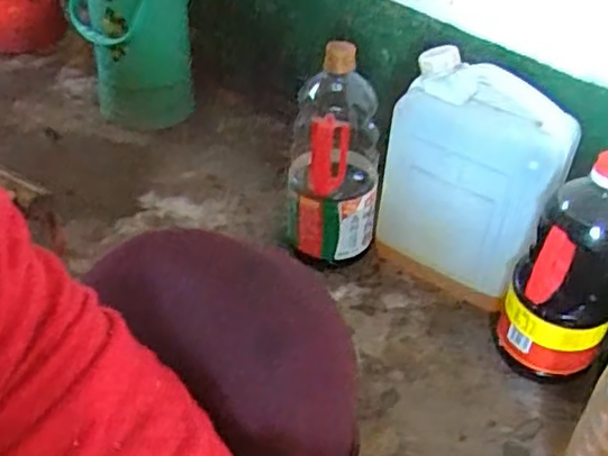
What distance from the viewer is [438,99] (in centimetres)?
87.2

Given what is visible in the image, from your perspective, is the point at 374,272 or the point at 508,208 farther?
the point at 374,272

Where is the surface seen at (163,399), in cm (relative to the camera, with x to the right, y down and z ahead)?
(-4.9, 6.0, 26.1)

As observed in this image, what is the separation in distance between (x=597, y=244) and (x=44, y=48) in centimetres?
102.2

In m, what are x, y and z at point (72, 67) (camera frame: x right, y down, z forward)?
(-0.423, -0.293, 1.370)

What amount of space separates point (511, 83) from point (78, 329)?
67.6 centimetres

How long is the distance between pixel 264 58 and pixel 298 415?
42.83 inches

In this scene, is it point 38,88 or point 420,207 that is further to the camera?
point 38,88

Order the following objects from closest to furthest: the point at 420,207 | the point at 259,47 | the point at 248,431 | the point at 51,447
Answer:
1. the point at 51,447
2. the point at 248,431
3. the point at 420,207
4. the point at 259,47

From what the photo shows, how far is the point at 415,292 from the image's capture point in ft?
3.232

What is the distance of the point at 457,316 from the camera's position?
954mm

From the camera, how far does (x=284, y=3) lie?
3.973 ft

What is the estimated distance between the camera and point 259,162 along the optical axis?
1265mm

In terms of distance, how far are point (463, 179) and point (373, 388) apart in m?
0.262

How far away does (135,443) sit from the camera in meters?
0.244

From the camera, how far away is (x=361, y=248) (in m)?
0.991

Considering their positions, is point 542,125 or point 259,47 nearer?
point 542,125

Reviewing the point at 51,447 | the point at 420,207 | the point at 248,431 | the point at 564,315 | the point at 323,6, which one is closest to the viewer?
the point at 51,447

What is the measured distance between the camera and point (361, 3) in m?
1.098

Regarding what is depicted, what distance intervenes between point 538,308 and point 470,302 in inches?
6.00

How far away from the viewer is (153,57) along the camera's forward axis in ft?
3.986

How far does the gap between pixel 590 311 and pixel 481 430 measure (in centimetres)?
17.6

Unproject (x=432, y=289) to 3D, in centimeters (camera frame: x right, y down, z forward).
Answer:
(16.9, 8.1, 98.6)
